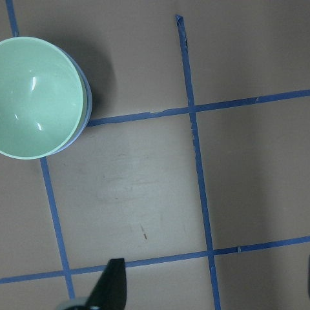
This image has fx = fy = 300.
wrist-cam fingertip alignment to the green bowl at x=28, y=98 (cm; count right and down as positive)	[-25.3, -11.1]
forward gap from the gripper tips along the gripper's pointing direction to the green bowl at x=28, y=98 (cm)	28.9
